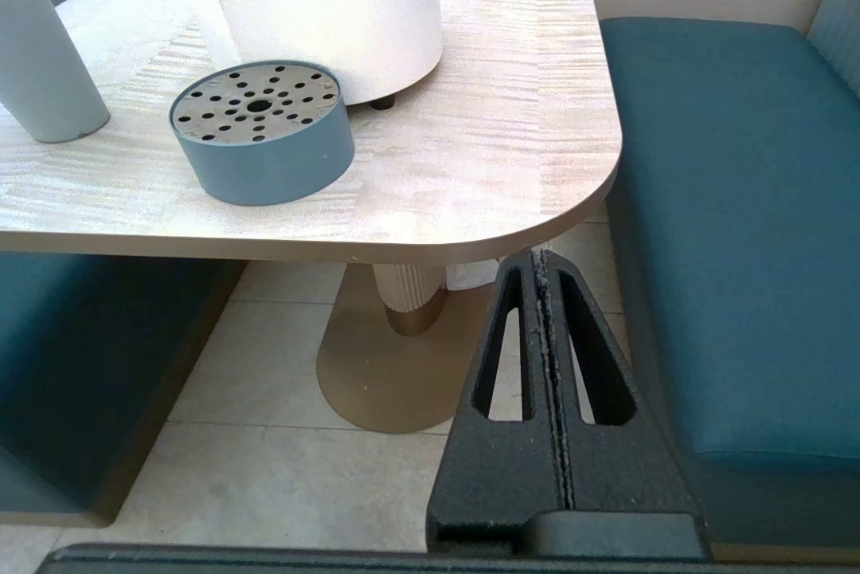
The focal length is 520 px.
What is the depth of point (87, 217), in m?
0.361
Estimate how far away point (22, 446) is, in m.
0.699
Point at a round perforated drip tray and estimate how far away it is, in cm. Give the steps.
Location: (258, 102)
Opposite edges: (172, 117), (338, 89)
Span in the image = sqrt((338 - 172)^2 + (117 - 89)^2) = 168 px
Real span: about 11.7 cm
Distance = focal length * real span / span in the image = 520 * 11.7 / 168 = 36.2 cm
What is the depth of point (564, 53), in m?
0.504
